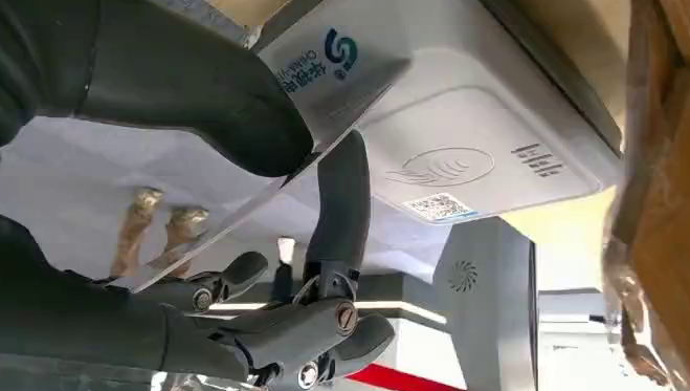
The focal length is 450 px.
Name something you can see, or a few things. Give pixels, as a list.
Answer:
- pale card (260,205)
- white sensor (484,115)

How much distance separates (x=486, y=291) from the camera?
4.126 ft

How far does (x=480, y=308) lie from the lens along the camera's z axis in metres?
1.247

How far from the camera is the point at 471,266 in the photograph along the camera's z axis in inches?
51.76

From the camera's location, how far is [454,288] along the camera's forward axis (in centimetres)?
131.5

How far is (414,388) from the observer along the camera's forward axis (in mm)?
1206

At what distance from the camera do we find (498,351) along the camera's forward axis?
1173 millimetres

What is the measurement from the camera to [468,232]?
1.365 meters
